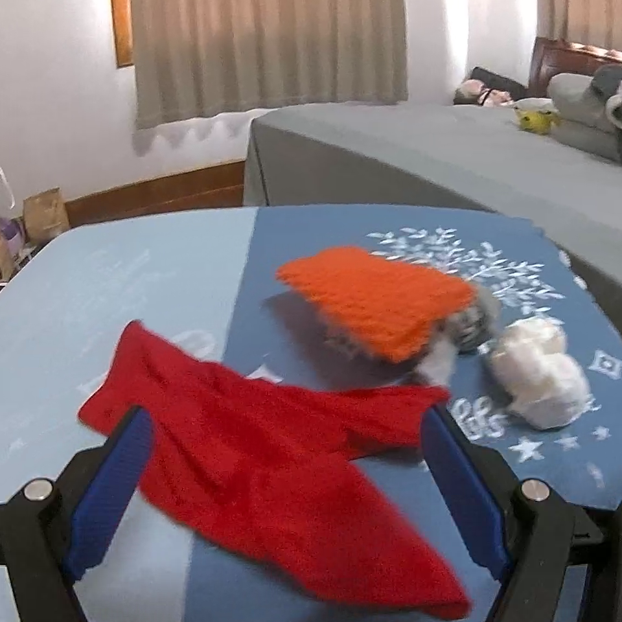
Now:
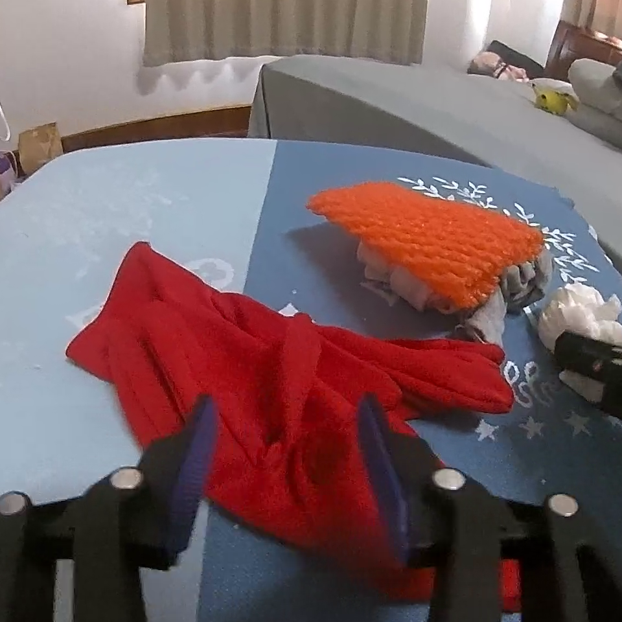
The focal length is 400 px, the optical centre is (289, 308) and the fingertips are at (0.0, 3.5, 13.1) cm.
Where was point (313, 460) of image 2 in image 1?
[274, 497]
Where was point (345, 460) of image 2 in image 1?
[301, 496]
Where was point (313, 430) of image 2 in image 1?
[273, 473]
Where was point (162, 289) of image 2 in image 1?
[152, 360]
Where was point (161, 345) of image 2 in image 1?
[152, 407]
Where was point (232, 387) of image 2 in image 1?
[207, 440]
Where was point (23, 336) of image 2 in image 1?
[36, 404]
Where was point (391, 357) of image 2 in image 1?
[340, 407]
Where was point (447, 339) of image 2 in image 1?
[396, 386]
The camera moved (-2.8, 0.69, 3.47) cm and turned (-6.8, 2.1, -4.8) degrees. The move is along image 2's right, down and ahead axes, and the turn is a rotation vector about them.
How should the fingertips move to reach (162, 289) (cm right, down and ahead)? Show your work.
In image 1: (152, 360)
Lens distortion: too large to triangulate
Depth ≈ 18.3 cm
Right of the camera ≈ -6.0 cm
Down from the camera ≈ -0.9 cm
Offset = (right, down, depth) − fingertips = (-6.0, -0.9, 18.3) − (0.0, 3.5, 13.1) = (-6.0, -4.4, 5.2) cm
Between the fingers? no
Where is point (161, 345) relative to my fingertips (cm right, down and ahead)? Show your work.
In image 1: (152, 407)
Lens distortion: too large to triangulate
Depth ≈ 16.2 cm
Right of the camera ≈ -5.4 cm
Down from the camera ≈ 1.5 cm
Offset = (right, down, depth) − fingertips = (-5.4, 1.5, 16.2) − (0.0, 3.5, 13.1) = (-5.4, -2.0, 3.1) cm
Between the fingers? no
